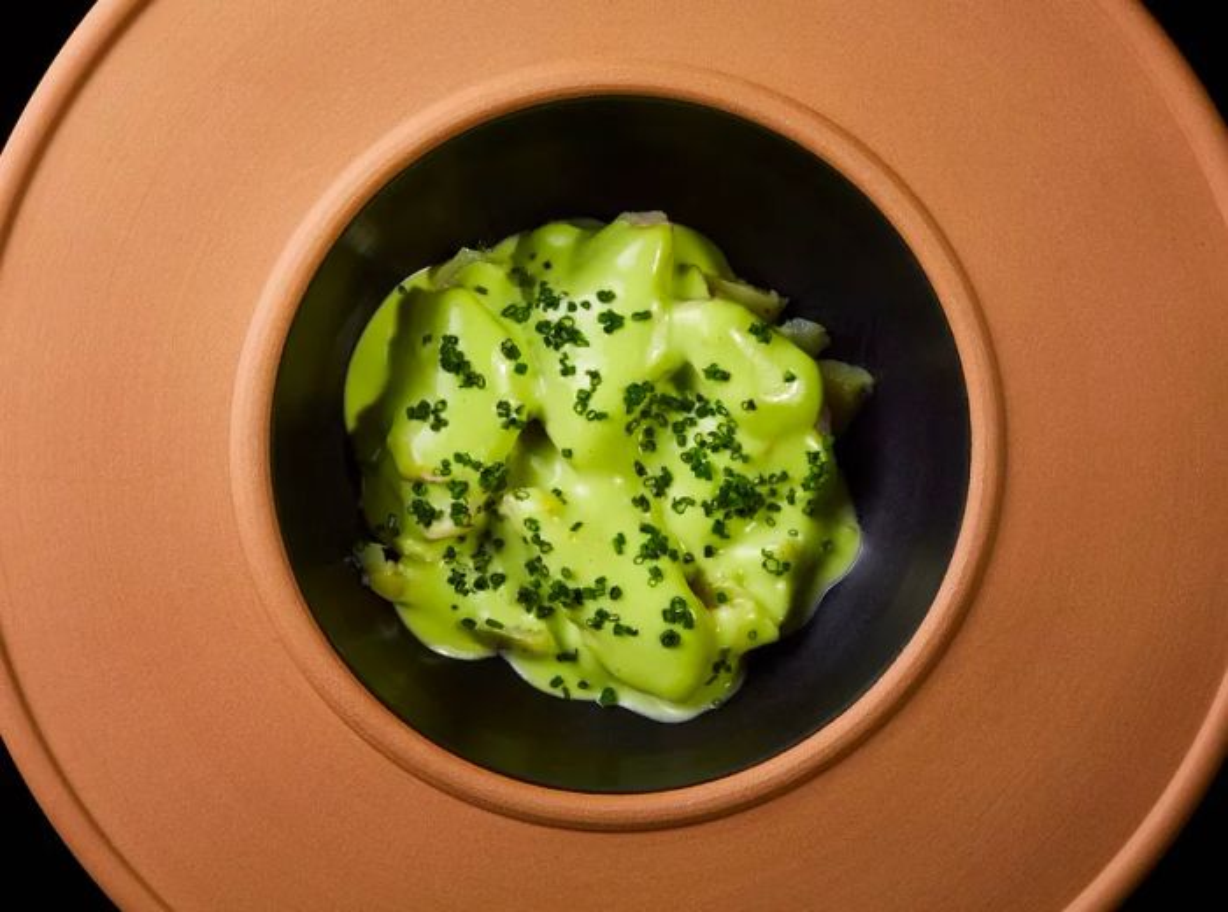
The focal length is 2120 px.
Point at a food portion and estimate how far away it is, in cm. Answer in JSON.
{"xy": [599, 460], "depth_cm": 43.8}
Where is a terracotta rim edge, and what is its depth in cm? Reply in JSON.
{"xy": [262, 413], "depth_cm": 39.6}
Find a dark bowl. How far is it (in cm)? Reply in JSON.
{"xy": [767, 249], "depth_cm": 46.4}
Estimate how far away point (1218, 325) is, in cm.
41.8
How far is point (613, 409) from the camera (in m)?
0.434
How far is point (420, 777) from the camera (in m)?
0.413
